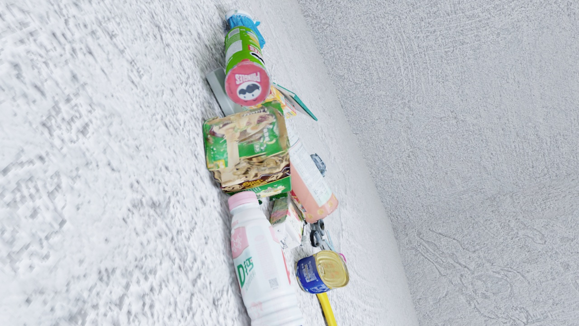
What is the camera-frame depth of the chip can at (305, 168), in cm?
71.6
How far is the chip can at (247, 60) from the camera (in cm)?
73.0
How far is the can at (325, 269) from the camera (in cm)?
80.3
